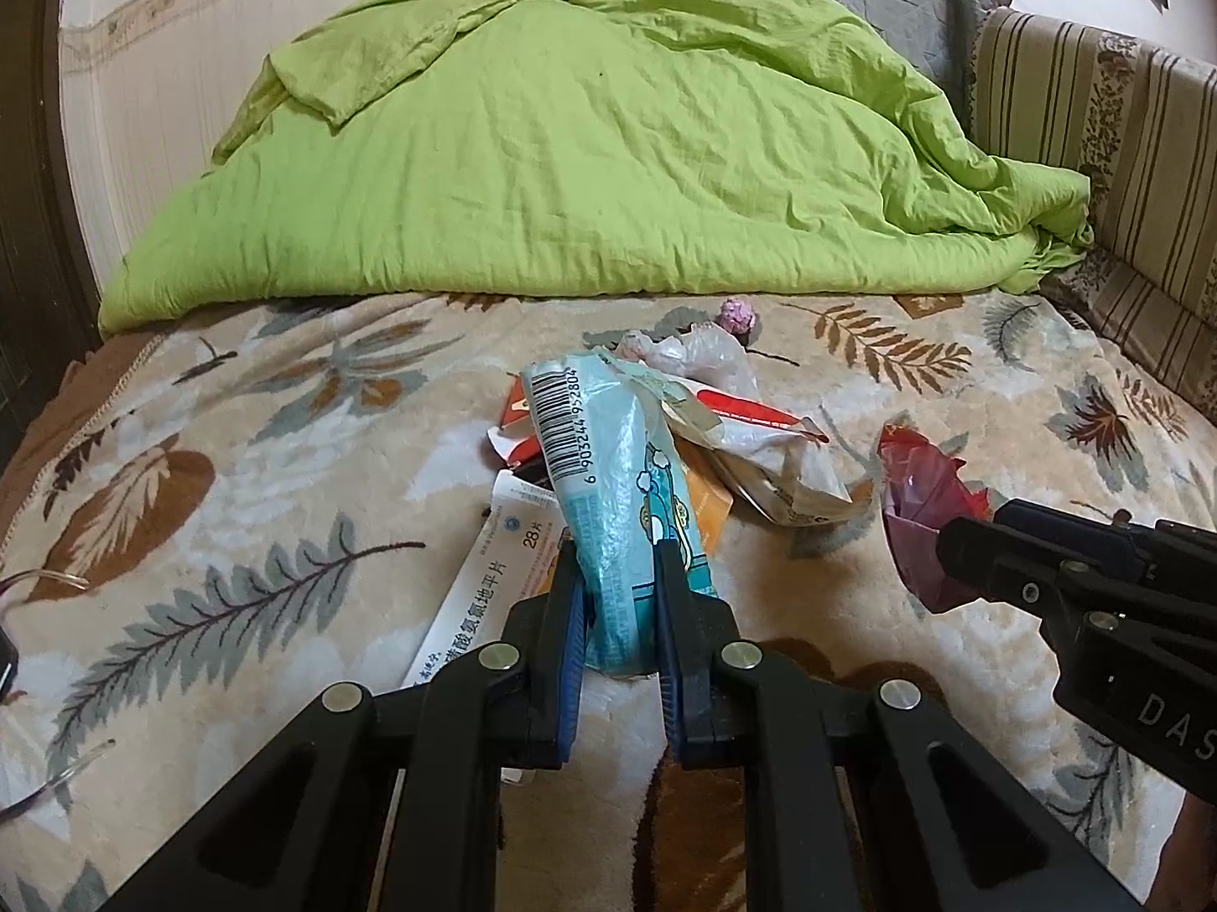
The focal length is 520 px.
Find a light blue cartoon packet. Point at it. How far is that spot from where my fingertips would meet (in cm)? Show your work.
Where the fingertips would meet: at (619, 556), depth ≈ 13.1 cm
Light blue cartoon packet: at (611, 459), depth ≈ 10.8 cm
Forward = object depth - fingertip depth = 10.8 - 13.1 = -2.3 cm
Right of the fingertips ≈ -0.2 cm
Down from the fingertips ≈ -2.7 cm
Distance = sqrt(forward^2 + right^2 + down^2) = sqrt((-2.3)^2 + (-0.2)^2 + (-2.7)^2) = 3.6 cm
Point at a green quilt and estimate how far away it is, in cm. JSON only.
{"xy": [499, 123], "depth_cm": 41.8}
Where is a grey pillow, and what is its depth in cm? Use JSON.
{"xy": [938, 32], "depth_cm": 59.4}
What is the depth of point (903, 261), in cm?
47.3
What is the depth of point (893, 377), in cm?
35.5
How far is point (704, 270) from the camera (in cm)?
43.9
